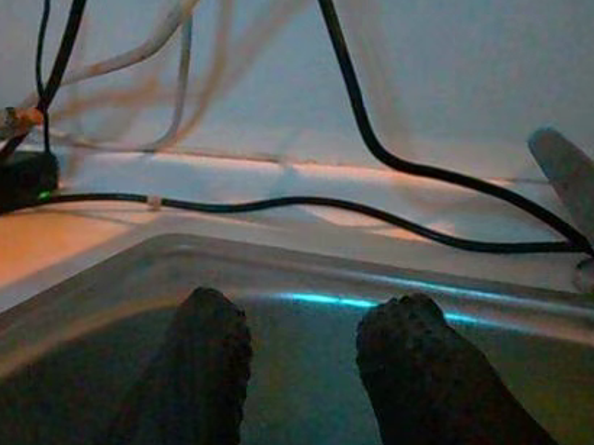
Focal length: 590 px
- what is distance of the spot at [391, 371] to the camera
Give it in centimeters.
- Maybe 8.9 centimeters.
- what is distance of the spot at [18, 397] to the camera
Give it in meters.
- I'd estimate 0.234 meters.
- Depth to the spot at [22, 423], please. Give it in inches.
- Estimated at 9.3 inches.
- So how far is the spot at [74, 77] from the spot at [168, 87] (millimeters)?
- My estimate is 73 millimeters.
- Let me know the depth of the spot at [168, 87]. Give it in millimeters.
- Its depth is about 424 millimeters.
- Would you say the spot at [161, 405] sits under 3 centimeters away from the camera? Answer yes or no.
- No.
